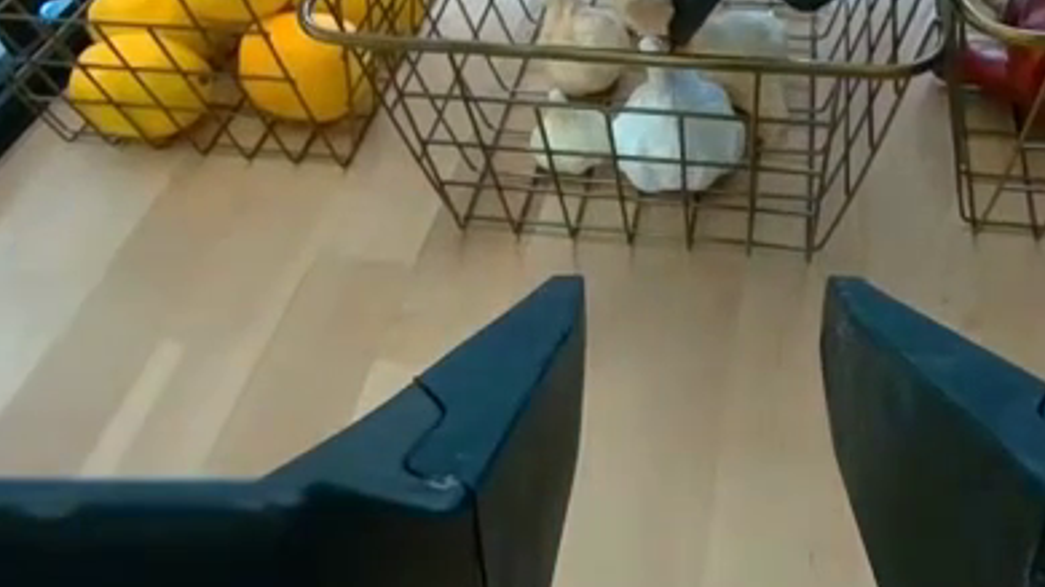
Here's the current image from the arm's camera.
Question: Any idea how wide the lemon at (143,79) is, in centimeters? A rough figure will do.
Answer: 6 cm

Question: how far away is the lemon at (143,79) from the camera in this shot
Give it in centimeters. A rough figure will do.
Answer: 41 cm

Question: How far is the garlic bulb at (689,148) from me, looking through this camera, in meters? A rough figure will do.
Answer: 0.37 m

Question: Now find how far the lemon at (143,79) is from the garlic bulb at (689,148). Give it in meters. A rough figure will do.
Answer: 0.26 m

